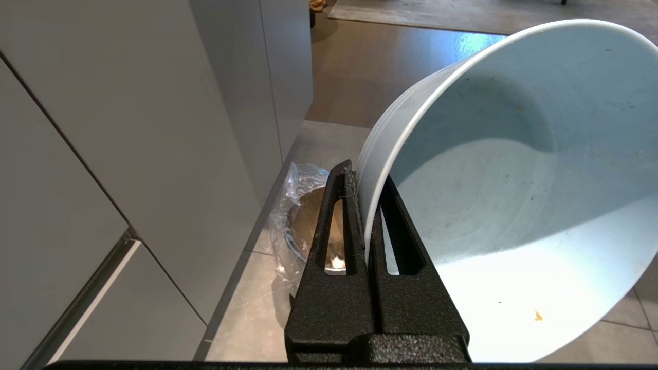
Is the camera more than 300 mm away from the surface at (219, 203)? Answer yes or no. yes
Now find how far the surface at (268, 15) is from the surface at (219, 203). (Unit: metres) ~0.412 m
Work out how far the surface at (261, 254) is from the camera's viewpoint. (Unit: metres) ~0.895 m
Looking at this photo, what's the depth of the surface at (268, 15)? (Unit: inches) ~27.8 in
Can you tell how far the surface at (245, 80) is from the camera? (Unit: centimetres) ~65.7 cm
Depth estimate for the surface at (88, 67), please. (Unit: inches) ~12.7 in
